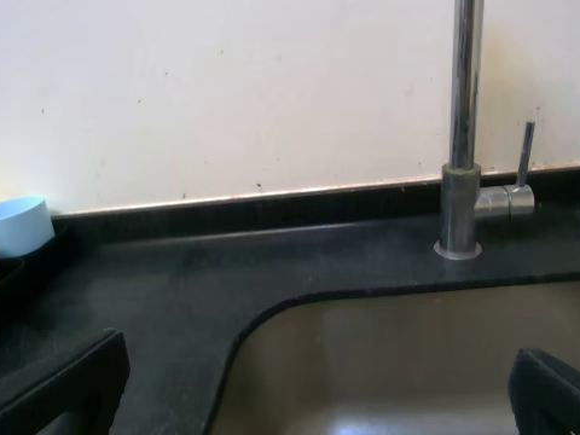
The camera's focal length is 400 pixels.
How far apart, point to point, are the spot at pixel <460, 92> and the spot at pixel <58, 311>? In centimetres, please.
About 46.5 cm
The spot at pixel <322, 315> is how far from the camera? In centimetres, please.
About 37.9 cm
Depth order question: does the spot at pixel <415, 198> come after the spot at pixel <266, 371> going away from the camera? (Y/N)
Y
Tell me how far into the scene the spot at pixel <58, 311> sits, measured from the camera. In centimetres, please.
About 43.7 cm
What's the distance to the spot at pixel <297, 380> from the camera position? In centimetres, please.
About 35.1 cm
Can you tell me which is farther away, the spot at pixel <96, 375> or the spot at pixel <460, 92>?
The spot at pixel <460, 92>
